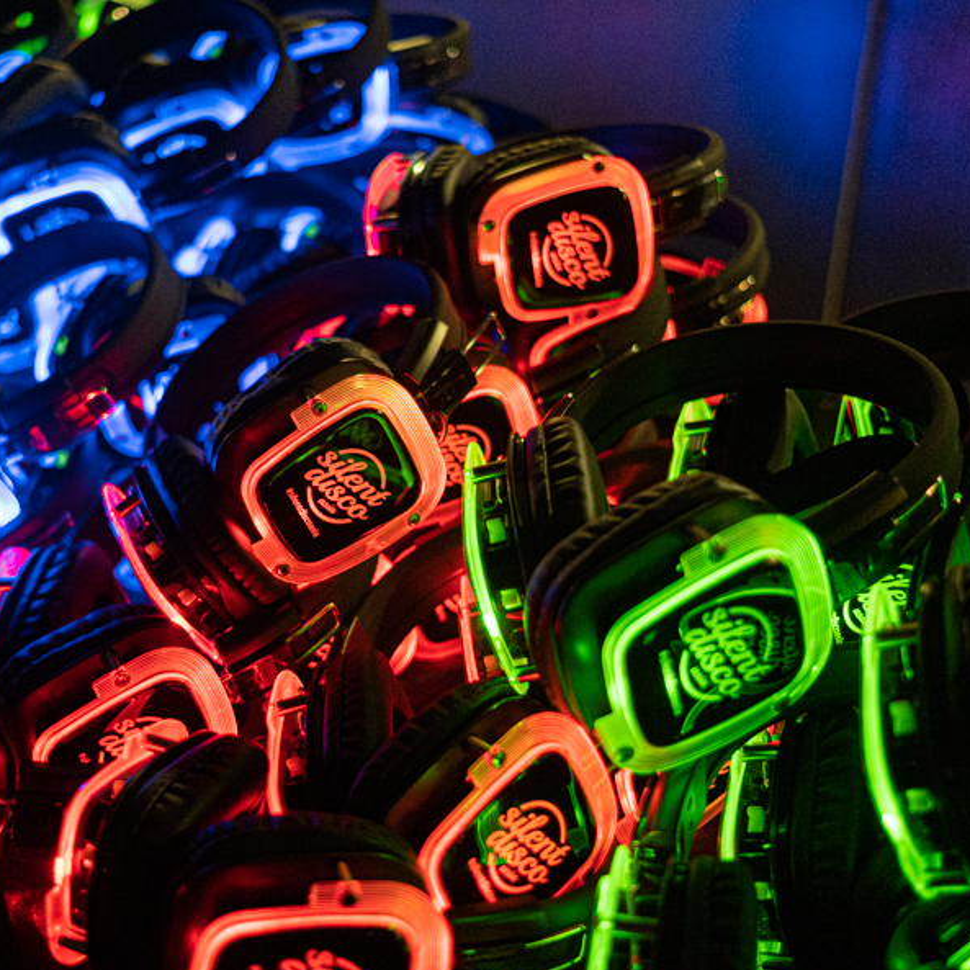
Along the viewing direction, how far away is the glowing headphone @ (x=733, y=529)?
Around 35.0 cm.
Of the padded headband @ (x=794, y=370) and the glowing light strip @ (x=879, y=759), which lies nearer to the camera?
Looks like the glowing light strip.
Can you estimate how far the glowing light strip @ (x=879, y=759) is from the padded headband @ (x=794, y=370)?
About 18.5 cm apart.
